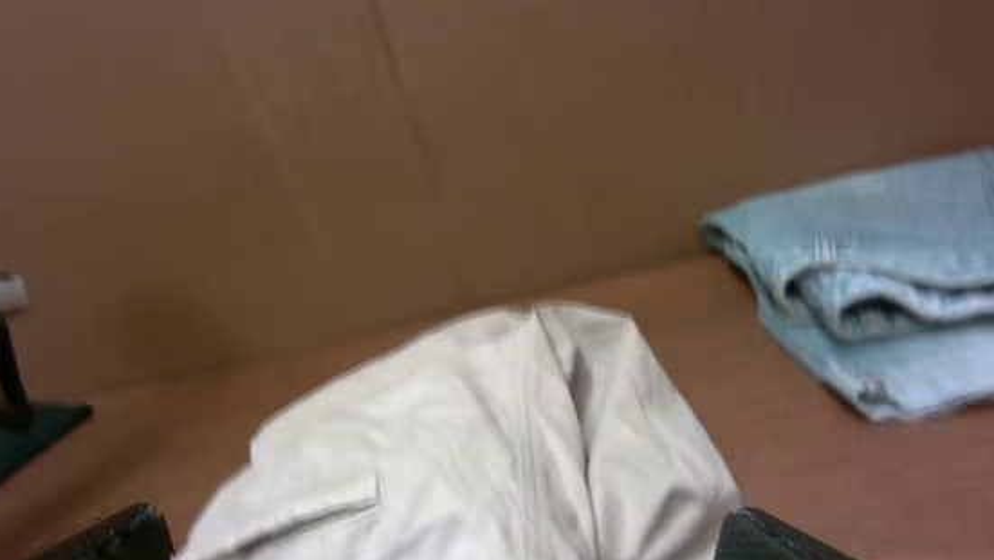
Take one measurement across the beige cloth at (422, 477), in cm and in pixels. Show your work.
Real size ≈ 26.9 cm
Edge pixels: (232, 478), (729, 476)
Size in the image = √((729 - 232)² + (478 - 476)²) = 497 px
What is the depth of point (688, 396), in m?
0.402
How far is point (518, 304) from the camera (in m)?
0.622
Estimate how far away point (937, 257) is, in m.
0.369
